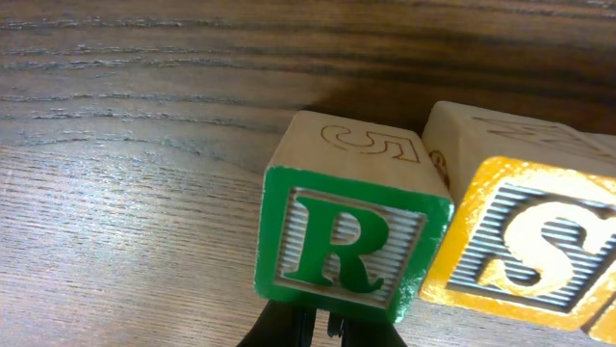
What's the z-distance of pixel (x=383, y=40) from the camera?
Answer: ~6.6cm.
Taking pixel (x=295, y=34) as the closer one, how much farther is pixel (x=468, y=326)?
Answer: ~3.3cm.
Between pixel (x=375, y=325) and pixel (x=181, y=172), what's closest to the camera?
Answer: Pixel (x=375, y=325).
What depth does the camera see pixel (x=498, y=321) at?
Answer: ~9.9cm.
